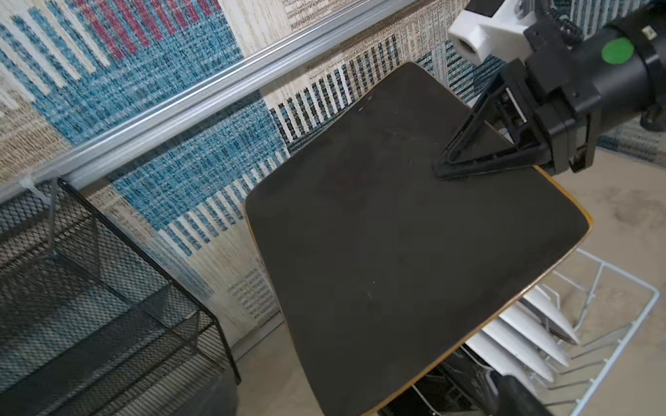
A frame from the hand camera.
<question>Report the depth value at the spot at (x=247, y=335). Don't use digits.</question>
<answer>Six hundred twenty millimetres.</answer>
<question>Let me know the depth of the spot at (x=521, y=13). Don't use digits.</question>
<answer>Two hundred twenty-nine millimetres.</answer>
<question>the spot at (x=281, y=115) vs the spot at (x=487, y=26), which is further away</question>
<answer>The spot at (x=281, y=115).</answer>
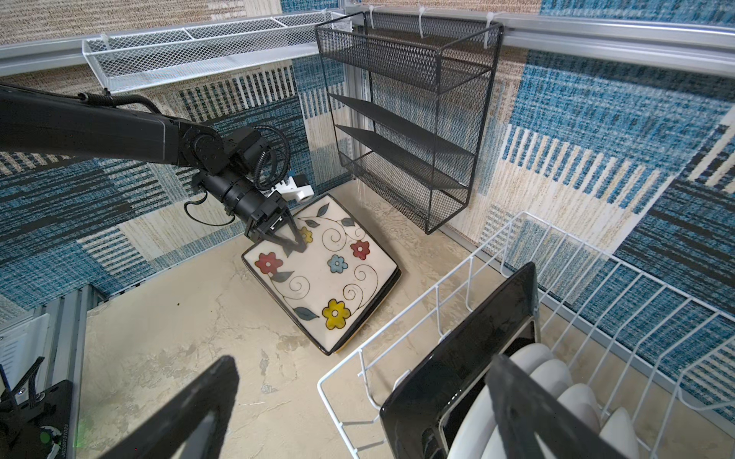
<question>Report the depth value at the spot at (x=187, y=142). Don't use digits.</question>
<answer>Three hundred fifty-seven millimetres.</answer>
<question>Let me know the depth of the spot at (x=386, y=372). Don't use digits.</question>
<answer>Four hundred twenty millimetres.</answer>
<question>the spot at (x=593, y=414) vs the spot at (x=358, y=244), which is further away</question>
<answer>The spot at (x=358, y=244).</answer>
